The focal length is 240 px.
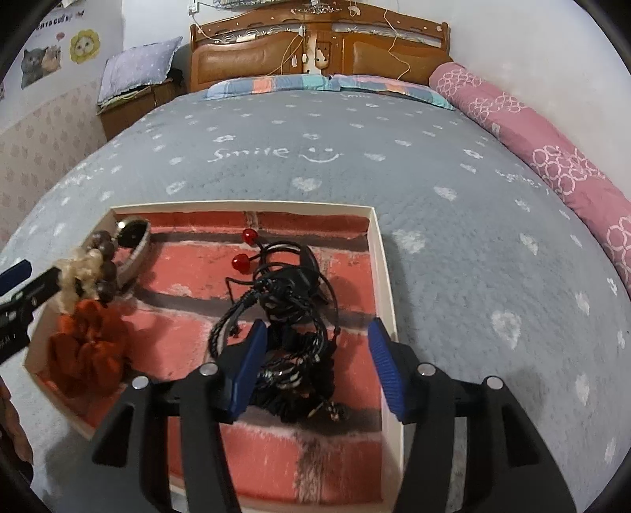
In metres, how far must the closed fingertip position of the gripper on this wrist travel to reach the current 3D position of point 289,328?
0.03

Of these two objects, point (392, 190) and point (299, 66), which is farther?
point (299, 66)

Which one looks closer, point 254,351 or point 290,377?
point 254,351

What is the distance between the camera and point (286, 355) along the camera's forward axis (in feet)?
0.48

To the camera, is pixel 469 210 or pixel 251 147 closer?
pixel 469 210

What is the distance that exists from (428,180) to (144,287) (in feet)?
1.32

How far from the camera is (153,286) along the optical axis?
0.19 meters

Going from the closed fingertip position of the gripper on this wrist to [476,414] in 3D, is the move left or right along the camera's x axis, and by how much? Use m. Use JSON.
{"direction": "right", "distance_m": 0.052}

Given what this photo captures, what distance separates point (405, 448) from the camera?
11.3 centimetres

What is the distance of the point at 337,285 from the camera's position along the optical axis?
0.20m

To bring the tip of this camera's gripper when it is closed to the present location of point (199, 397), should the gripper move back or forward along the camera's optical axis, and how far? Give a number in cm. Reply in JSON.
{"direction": "back", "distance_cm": 7.0}

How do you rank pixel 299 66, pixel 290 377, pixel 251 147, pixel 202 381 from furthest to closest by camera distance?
1. pixel 299 66
2. pixel 251 147
3. pixel 290 377
4. pixel 202 381

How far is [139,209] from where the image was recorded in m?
0.23

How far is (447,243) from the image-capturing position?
24.0 cm

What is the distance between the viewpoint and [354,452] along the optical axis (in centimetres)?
11.3

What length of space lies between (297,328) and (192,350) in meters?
0.08

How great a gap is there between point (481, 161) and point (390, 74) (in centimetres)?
113.7

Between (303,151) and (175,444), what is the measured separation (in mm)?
435

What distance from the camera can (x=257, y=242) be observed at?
0.22 metres

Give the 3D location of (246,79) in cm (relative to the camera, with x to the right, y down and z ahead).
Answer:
(-36.3, -93.6, 97.5)

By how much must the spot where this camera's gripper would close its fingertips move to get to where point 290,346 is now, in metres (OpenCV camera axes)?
(-0.017, 0.019, 0.017)

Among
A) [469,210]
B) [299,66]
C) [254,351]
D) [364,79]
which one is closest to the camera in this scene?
[254,351]

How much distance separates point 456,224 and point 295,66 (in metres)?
1.46

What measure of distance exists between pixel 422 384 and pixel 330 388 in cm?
7.7

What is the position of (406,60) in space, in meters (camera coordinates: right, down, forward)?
(0.562, -1.233, 1.054)

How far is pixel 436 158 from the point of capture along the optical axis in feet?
1.36

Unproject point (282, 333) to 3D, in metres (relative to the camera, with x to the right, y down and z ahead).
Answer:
(-0.022, 0.048, 0.152)
